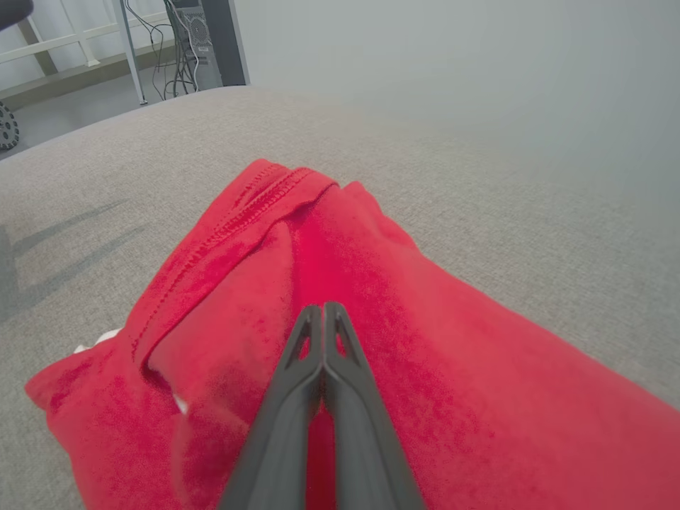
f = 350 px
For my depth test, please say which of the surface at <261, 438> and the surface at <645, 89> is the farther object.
the surface at <645, 89>
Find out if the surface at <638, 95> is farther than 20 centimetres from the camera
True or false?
true
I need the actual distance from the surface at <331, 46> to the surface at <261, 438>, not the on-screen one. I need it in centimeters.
80.8 centimetres
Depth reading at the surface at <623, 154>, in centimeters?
48.4 centimetres
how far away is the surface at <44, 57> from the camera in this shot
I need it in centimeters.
170.2 centimetres
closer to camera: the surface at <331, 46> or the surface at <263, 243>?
the surface at <263, 243>
